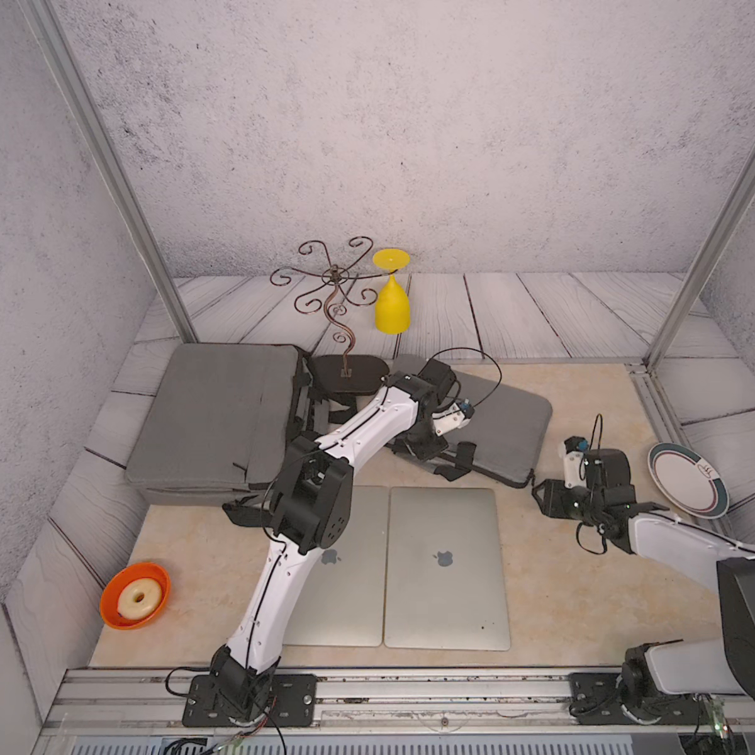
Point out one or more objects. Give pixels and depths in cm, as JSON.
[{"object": "silver apple laptop", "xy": [330, 601], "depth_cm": 108.8}, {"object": "grey zippered laptop bag", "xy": [221, 421], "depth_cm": 101.4}, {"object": "copper wire jewelry stand", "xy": [345, 373], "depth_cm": 118.8}, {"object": "front aluminium rail", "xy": [512, 699], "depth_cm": 75.8}, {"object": "white plate green red rim", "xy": [688, 480], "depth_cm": 102.2}, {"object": "white donut in bowl", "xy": [138, 600], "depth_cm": 81.7}]
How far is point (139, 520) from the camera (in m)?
0.975
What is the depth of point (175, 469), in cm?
92.0
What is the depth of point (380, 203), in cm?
95.9
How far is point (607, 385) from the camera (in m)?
1.199
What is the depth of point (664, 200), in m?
0.954
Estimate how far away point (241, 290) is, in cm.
111.0
